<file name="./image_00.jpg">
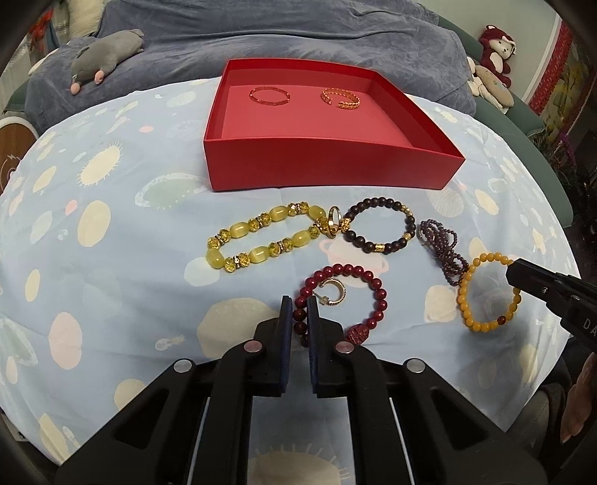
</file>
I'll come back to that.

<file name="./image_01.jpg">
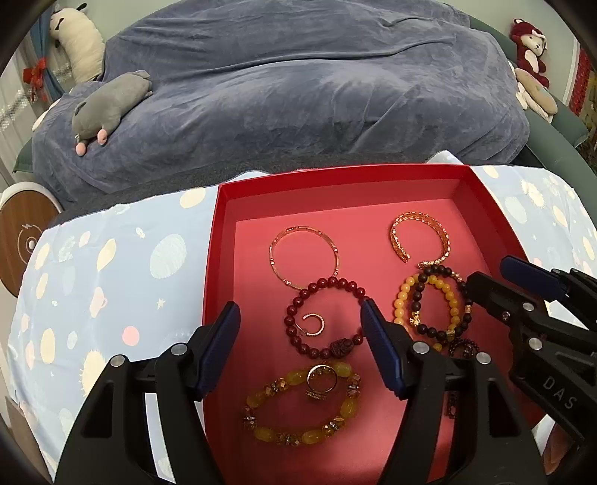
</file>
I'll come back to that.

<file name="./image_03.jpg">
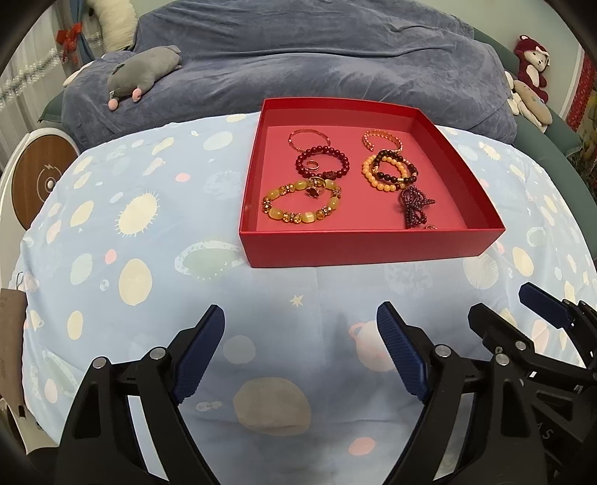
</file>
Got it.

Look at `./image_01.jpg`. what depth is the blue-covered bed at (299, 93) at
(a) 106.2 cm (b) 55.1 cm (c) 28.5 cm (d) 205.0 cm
(b)
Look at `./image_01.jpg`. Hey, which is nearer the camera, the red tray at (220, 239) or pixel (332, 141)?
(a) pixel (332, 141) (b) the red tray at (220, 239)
(b)
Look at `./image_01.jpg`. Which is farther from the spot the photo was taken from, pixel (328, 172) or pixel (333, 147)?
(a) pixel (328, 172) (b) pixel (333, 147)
(b)
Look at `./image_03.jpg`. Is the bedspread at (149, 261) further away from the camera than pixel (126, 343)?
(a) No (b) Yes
(b)
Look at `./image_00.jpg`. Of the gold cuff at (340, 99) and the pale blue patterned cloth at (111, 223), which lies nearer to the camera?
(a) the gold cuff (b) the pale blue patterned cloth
(b)
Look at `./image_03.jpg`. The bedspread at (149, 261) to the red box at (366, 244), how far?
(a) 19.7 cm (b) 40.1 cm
(a)
